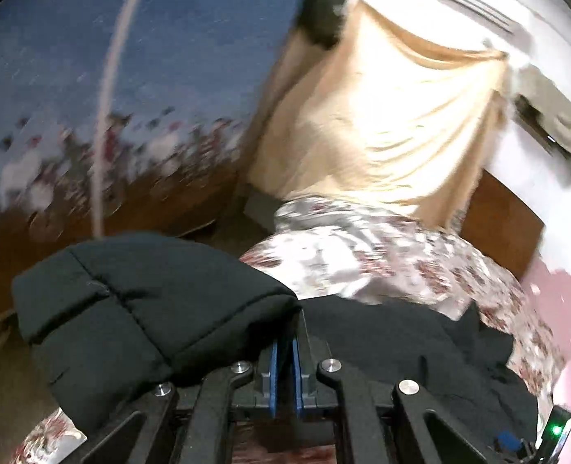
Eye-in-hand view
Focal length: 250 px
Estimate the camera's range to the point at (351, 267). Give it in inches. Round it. About 17 inches.
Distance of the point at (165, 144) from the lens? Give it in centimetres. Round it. About 60 centimetres.
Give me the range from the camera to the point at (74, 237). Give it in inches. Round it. About 18 inches.
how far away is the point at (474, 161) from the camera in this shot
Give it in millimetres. About 1195 millimetres.
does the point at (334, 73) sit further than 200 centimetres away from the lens No.
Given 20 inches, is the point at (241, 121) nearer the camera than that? No.
